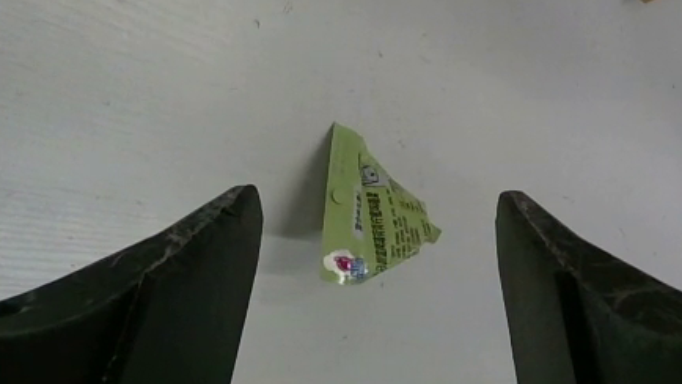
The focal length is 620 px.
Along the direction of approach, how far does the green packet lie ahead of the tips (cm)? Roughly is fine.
9
